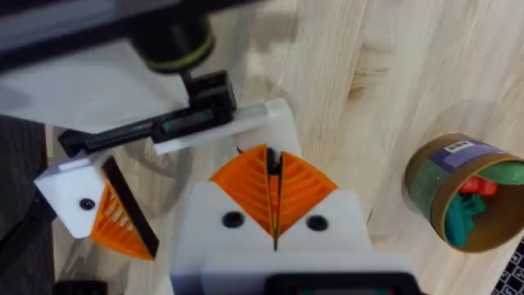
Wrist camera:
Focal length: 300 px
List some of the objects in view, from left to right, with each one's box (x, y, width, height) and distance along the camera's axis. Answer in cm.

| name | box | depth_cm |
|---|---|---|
| cardboard cylinder container | [404, 134, 120, 118] | 38.9 |
| teal plastic toy | [445, 193, 41, 54] | 37.3 |
| red plastic toy | [458, 176, 40, 21] | 40.0 |

